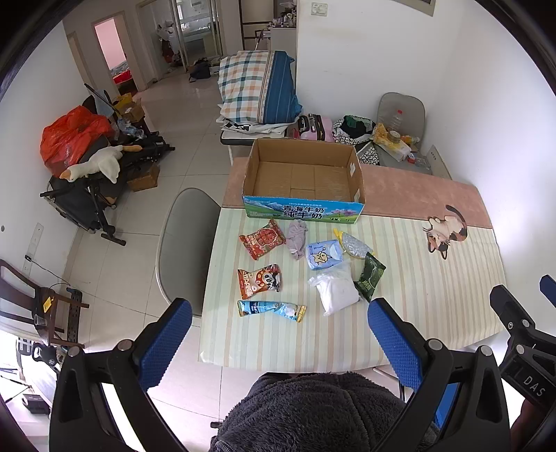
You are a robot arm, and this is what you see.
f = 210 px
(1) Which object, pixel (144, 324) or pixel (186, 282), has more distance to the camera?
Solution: pixel (144, 324)
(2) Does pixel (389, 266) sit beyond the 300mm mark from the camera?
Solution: yes
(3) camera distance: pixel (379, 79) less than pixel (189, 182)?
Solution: yes
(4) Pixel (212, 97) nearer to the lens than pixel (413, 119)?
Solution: no
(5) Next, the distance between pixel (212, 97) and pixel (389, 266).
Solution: approximately 2967mm
